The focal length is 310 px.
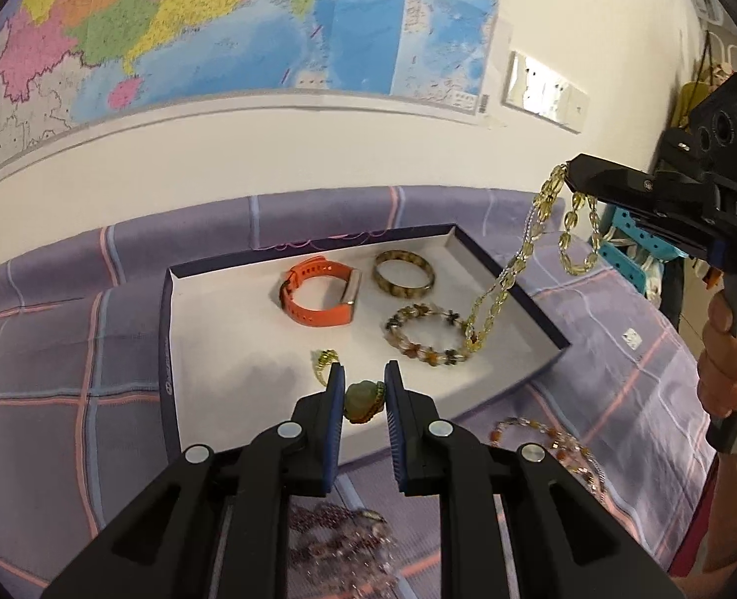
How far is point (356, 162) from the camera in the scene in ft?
1.054

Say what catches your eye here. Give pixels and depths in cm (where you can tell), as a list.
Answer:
- yellow bead necklace (523, 256)
- shallow white tray (211, 332): 20.8 cm
- orange-pink strand (553, 446)
- green pendant (360, 402): 11.5 cm
- orange watch band (321, 298)
- brown bangle (404, 274)

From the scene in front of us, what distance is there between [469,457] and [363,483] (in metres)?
0.114

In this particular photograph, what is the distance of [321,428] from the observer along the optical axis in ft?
0.266

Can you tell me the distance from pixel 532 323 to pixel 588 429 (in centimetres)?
11.3

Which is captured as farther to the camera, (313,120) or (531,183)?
(531,183)

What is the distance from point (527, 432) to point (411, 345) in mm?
112

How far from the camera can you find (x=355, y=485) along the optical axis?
15.2 cm

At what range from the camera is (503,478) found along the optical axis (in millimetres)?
64

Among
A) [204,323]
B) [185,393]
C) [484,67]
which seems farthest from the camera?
[484,67]

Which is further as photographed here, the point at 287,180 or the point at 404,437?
the point at 287,180

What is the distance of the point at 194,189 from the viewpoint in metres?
0.259

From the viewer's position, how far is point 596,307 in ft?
1.022

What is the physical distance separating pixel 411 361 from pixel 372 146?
240 mm

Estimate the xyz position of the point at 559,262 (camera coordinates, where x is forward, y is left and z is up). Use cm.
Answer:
(37.0, -27.1, 5.1)

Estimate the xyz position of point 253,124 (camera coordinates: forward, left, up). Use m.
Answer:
(0.245, 0.111, 0.170)

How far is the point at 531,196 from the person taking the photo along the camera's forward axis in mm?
468

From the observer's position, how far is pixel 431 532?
5.27 inches
